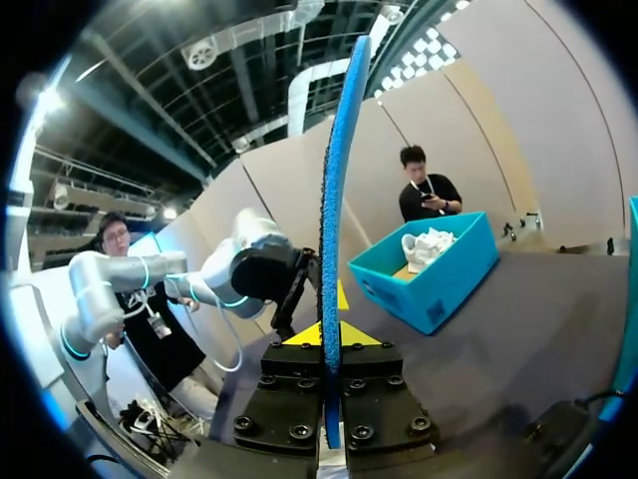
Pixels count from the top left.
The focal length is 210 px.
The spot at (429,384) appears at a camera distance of 10.6in.
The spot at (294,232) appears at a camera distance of 66.0in.
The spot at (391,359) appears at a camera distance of 2.8in.
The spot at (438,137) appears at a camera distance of 64.6in.
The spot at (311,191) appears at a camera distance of 69.3in.
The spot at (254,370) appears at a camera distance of 23.7in.
